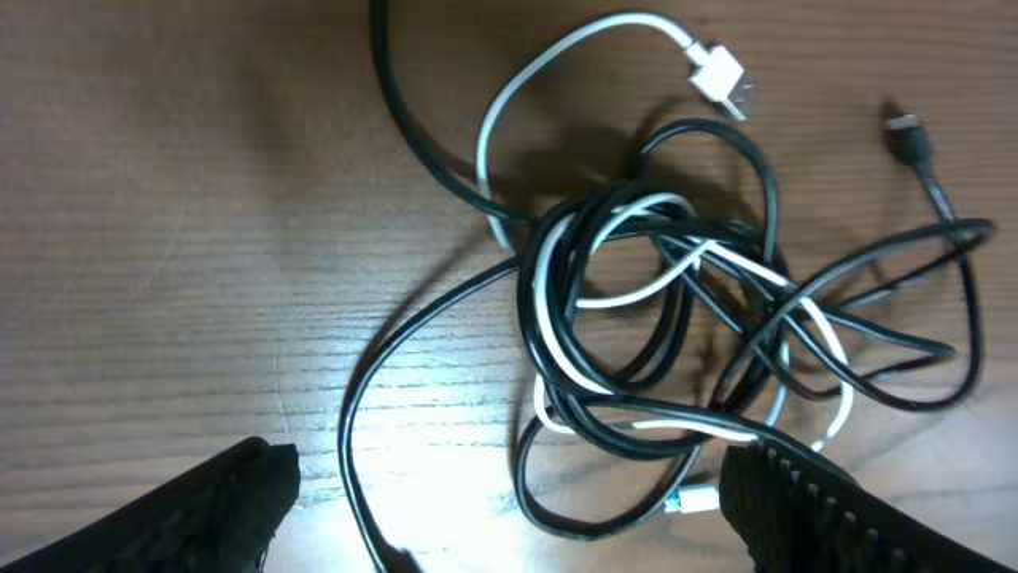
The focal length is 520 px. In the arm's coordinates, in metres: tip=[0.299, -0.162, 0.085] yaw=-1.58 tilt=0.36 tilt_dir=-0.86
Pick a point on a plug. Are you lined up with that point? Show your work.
Plug: at (719, 78)
Spot straight below the gripper: (437, 326)
Error right in the picture ≈ 0.099 m
Error up in the picture ≈ 0.087 m
Picture right, in the arm's axes = (cos(yaw), sin(yaw)) = (cos(-1.58), sin(-1.58)) = (-0.009, -1.000)
Picture up, in the arm's axes = (-sin(yaw), cos(yaw)) = (1.000, -0.009)
Move = error right × picture right + error up × picture up = 0.099 × (-0.009, -1.000) + 0.087 × (1.000, -0.009) = (0.086, -0.100) m
New position = tip + move = (0.299, -0.162) + (0.086, -0.100) = (0.385, -0.262) m
Length of the move = √(0.086² + (-0.100)²) = 0.132 m
Lined up (within 0.02 m)? 0.132 ≥ 0.02, so no
